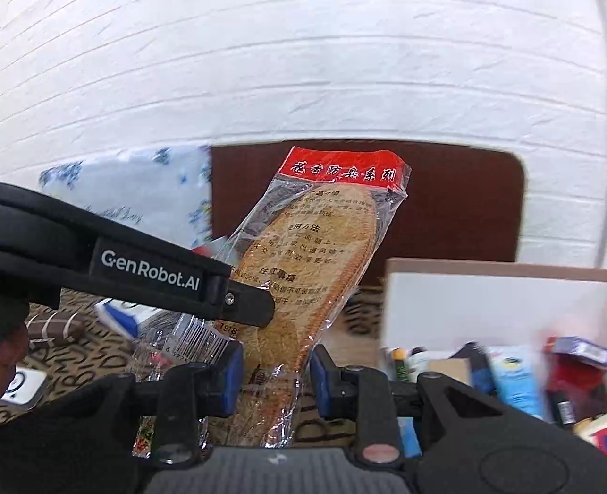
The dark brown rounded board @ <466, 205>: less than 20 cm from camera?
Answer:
No.
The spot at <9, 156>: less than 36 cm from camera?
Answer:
No.
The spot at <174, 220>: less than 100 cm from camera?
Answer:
Yes.
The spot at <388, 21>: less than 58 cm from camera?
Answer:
Yes.
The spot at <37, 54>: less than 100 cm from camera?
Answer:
Yes.
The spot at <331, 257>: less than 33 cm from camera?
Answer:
Yes.
